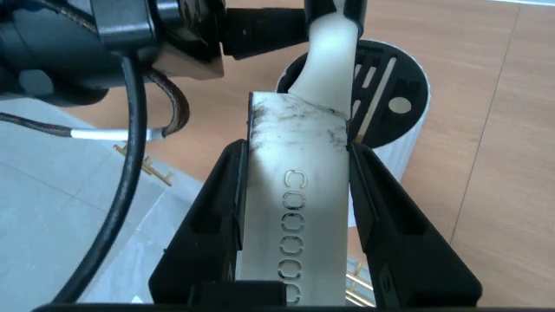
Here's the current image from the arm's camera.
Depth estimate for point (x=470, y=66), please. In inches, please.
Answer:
About 20.7 inches
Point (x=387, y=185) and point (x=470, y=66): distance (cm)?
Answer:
About 56.4 centimetres
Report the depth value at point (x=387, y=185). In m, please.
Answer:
About 0.102 metres
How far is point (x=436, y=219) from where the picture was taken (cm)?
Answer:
About 38.9 centimetres
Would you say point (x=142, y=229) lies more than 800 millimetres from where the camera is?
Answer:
Yep
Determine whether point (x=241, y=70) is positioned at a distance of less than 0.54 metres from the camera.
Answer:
Nope
